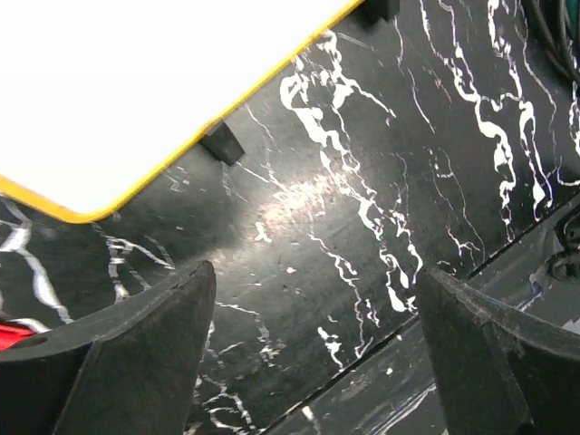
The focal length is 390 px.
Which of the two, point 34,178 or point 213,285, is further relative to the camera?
point 34,178

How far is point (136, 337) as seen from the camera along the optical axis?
0.289ft

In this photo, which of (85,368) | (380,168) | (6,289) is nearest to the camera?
(85,368)

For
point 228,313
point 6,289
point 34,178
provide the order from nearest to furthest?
point 34,178, point 6,289, point 228,313

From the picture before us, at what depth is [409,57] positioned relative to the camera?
293mm

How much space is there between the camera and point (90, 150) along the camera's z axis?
0.667ft

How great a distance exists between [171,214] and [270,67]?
112 millimetres

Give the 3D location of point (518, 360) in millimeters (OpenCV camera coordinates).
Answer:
(43, 27, 69)

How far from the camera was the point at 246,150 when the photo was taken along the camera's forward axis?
0.26 metres

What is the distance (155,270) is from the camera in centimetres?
25.5

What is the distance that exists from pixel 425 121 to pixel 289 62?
0.389 ft

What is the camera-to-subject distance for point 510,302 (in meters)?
0.36

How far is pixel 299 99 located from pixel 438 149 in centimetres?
12.4

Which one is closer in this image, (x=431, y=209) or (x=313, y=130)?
(x=313, y=130)

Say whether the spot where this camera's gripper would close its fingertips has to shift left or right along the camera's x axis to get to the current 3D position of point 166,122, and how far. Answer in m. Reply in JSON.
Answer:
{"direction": "left", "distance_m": 0.077}

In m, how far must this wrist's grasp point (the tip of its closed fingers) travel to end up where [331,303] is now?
0.16

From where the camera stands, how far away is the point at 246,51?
24.2cm

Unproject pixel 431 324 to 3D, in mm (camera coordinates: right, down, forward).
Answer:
(46, 35, 122)

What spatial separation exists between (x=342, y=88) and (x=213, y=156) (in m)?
0.10

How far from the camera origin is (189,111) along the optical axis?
22.7cm

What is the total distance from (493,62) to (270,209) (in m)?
0.23

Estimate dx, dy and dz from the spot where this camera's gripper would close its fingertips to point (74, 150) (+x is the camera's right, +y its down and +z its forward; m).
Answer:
(-0.113, -0.051, 0.048)

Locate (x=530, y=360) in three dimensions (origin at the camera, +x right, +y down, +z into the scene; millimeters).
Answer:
(42, 25, 65)

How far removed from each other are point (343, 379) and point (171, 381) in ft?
0.77

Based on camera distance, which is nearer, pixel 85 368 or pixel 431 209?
pixel 85 368

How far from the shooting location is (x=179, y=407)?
116 millimetres

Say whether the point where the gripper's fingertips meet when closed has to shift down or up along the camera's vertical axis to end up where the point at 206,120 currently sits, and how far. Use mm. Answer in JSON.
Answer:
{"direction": "up", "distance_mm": 77}
